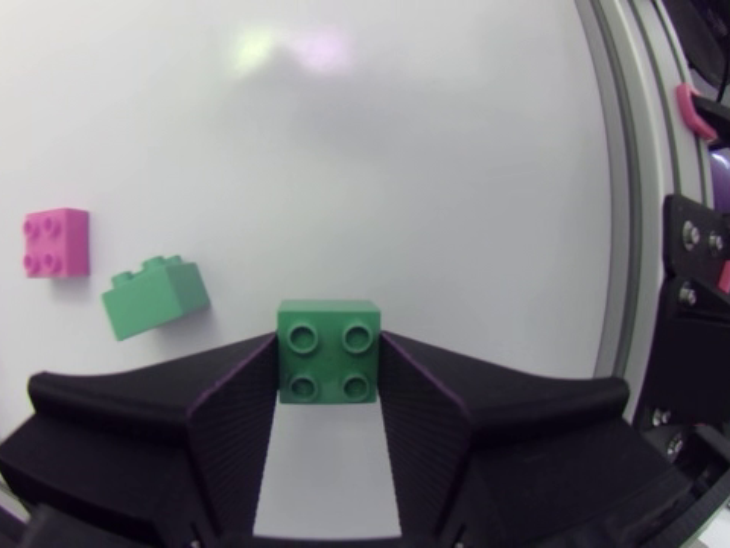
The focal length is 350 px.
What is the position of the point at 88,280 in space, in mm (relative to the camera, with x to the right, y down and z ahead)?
(-131, 6, 126)

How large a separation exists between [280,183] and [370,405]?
4.09 inches

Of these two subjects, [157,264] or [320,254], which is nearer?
[157,264]

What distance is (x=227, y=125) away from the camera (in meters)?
0.131

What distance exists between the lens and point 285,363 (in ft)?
0.322

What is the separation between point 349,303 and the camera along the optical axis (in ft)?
0.355

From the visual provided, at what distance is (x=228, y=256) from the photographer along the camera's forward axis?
0.135 meters

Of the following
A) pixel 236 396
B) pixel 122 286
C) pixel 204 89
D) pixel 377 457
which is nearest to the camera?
pixel 236 396

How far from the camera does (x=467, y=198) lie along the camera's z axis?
0.146m

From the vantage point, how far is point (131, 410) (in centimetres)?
3.4

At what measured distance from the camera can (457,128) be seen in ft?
0.472

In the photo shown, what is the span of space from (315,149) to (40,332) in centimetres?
17.8

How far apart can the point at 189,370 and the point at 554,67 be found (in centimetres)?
21.6

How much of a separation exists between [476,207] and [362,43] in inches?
3.68

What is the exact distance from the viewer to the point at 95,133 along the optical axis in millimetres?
122

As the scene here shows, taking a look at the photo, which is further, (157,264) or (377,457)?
(377,457)

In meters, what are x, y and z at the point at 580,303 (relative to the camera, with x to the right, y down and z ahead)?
(0.115, 0.018, 0.158)

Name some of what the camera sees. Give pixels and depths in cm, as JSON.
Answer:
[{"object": "green brick", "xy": [329, 353], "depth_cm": 9.9}, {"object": "pink brick", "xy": [57, 242], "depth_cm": 10.6}]
